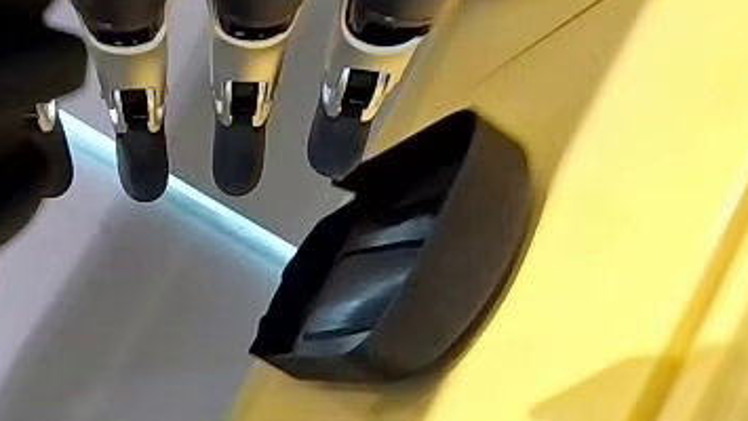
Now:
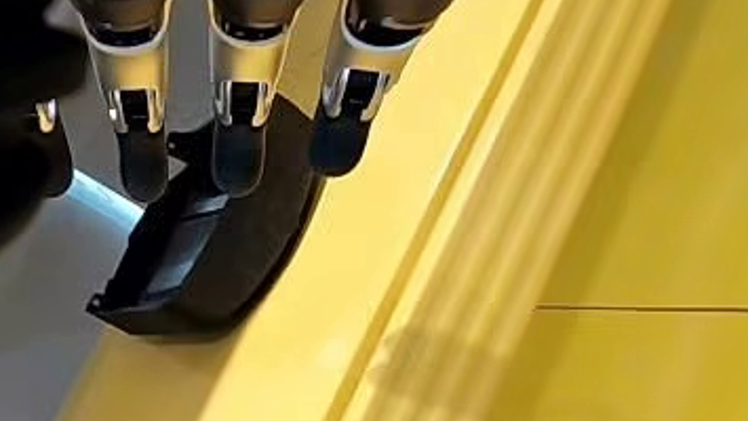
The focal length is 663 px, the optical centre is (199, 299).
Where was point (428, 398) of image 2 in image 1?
out of view
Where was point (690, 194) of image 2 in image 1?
out of view
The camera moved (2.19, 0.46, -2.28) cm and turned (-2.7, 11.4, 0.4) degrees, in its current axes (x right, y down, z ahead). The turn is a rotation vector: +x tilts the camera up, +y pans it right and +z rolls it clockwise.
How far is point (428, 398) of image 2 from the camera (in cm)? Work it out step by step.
Same point in image 1: out of view, so can't triangulate
Estimated depth ≈ 20.2 cm
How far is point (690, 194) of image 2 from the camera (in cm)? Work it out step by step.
Same point in image 1: out of view, so can't triangulate
Estimated depth ≈ 53.9 cm
